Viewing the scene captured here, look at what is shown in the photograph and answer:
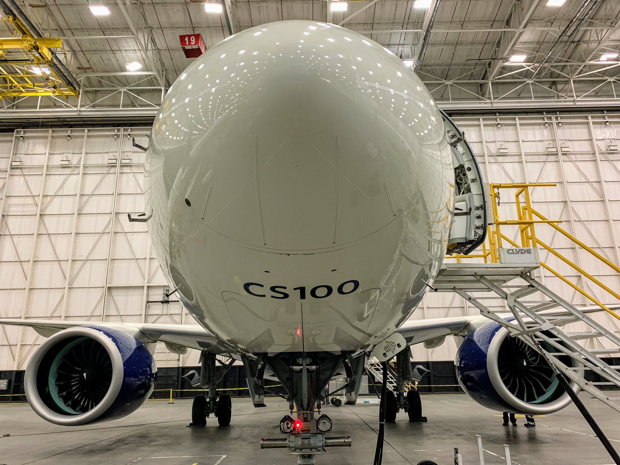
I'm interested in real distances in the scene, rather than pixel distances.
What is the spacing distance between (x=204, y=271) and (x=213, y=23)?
16.7 m

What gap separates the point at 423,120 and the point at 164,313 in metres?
17.8

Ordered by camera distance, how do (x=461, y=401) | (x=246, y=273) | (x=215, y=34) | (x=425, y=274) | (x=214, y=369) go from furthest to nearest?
(x=215, y=34) > (x=461, y=401) > (x=214, y=369) > (x=425, y=274) > (x=246, y=273)

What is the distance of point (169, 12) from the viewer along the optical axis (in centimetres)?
1598

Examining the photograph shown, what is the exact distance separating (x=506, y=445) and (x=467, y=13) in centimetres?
1701

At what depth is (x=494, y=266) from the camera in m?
4.91

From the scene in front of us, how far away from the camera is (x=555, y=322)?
543 cm

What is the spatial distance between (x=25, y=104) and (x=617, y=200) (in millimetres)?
28826

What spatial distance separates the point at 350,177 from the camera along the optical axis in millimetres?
1970

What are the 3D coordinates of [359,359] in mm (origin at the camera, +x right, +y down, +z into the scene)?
(497, 1286, 4227)

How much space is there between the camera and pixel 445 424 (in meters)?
8.50

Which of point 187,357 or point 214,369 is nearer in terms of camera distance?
point 214,369

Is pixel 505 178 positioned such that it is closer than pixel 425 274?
No

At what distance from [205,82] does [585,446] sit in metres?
7.08

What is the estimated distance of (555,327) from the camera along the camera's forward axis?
5121 mm

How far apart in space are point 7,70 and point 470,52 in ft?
69.7

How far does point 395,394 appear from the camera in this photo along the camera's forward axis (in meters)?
14.0

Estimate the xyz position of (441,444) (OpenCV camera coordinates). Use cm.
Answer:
(197, 319, 627)

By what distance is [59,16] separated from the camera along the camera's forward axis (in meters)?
16.3

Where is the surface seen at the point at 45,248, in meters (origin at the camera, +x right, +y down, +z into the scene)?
(-11.92, 0.74, 18.81)

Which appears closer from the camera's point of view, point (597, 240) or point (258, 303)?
point (258, 303)

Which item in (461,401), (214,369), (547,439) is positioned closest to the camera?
(547,439)

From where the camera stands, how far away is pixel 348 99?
1.92 metres
